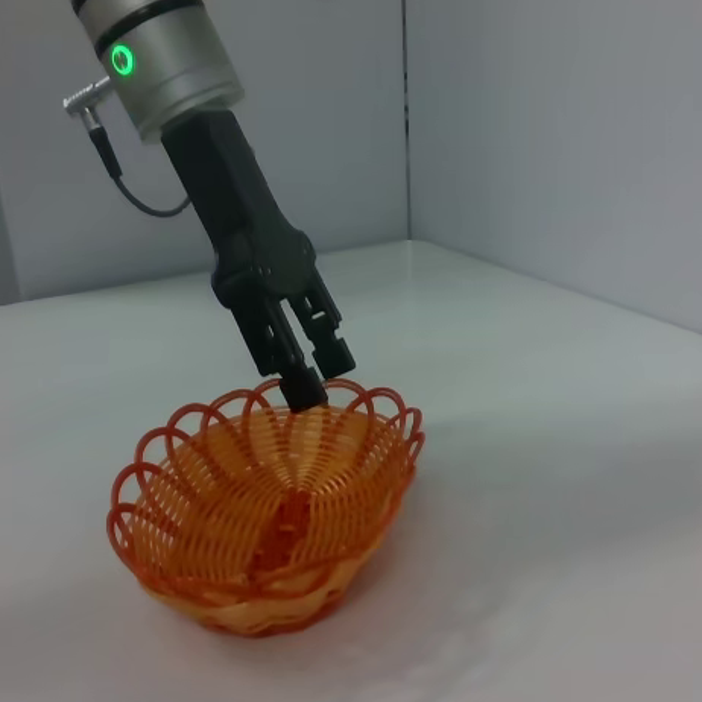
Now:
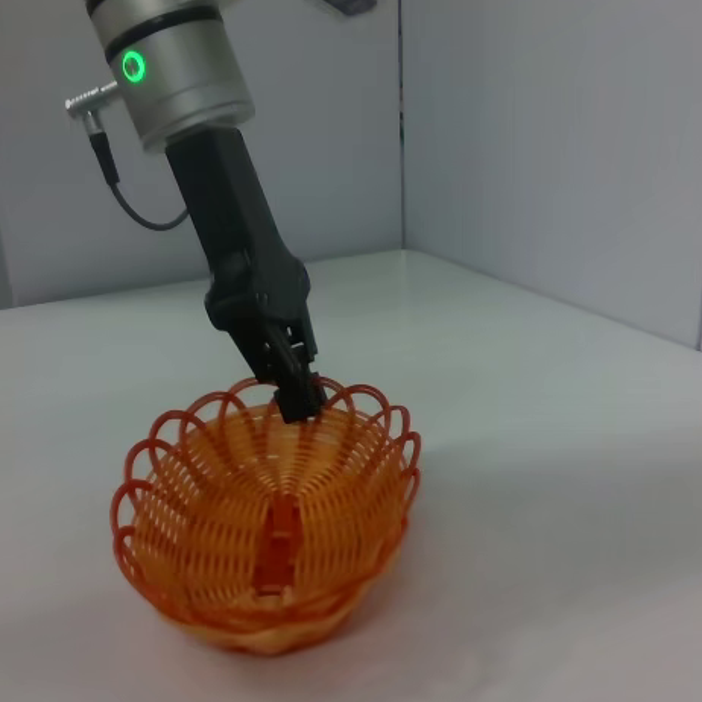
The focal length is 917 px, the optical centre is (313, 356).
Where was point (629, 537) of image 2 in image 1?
[641, 519]
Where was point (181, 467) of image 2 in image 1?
[198, 457]
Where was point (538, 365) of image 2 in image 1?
[546, 352]
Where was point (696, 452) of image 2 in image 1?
out of view
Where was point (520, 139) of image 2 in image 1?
[525, 127]
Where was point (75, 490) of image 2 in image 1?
[87, 479]
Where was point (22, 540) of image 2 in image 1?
[35, 528]
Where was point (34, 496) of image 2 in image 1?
[46, 485]
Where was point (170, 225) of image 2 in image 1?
[174, 212]
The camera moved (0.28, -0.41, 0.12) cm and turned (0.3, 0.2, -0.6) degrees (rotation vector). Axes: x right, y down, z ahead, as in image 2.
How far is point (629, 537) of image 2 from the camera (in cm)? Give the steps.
Same point in image 1: (641, 519)
Lens distortion: small
With the camera's turn undone = (641, 519) rotated by (-0.3, -0.2, 0.6) degrees = (636, 527)
Disparity in y = 527 - 537 = -10 px
Pixels from centre = 527 - 356 = 171 px
Depth = (focal length * move down - pixels from centre * move ahead) / disparity = (917 * (-0.41) - 171 * 0.12) / (-10) = (-375.97 - 20.52) / (-10) = -396.49 / (-10) = 39.6 cm
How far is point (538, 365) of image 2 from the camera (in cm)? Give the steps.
Same point in image 1: (546, 352)
Lens distortion: small
With the camera's turn undone = (546, 352) rotated by (-0.3, -0.2, 0.6) degrees = (543, 359)
Disparity in y = 359 - 365 = -6 px, too small to triangulate
Depth ≈ 60.3 cm
